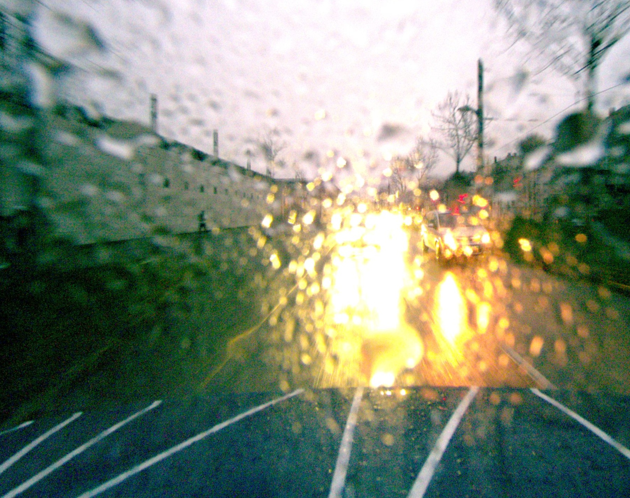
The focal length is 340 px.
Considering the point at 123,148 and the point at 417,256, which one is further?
the point at 123,148

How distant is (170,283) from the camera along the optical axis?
806 centimetres

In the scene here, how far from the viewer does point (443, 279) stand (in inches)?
416

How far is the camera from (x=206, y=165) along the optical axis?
2781cm

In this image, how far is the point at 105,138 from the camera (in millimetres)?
17407

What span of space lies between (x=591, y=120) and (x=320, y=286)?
7785 millimetres

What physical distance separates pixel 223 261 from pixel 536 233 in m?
18.6

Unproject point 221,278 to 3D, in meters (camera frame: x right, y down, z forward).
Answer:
(-2.28, 0.72, 9.15)

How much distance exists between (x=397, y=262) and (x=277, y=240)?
442 inches

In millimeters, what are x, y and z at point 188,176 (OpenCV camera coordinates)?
(-8713, -5172, 25025)

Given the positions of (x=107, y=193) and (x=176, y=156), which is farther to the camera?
(x=176, y=156)

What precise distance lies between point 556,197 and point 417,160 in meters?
24.6

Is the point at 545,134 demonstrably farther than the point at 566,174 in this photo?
No

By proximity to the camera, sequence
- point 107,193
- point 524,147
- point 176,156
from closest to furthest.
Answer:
point 107,193, point 176,156, point 524,147

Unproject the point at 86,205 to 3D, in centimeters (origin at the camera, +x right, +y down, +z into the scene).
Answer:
(-1001, -205, 1664)

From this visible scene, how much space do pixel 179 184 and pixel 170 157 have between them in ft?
6.40

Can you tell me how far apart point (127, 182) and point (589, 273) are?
20.4 meters

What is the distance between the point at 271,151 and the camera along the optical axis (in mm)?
22621

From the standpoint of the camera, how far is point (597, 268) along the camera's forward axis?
287 inches

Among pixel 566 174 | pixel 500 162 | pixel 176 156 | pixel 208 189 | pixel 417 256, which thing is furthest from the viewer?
pixel 566 174

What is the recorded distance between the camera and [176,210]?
23.7 m

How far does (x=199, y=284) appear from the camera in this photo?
8500 mm

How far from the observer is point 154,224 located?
21.6m
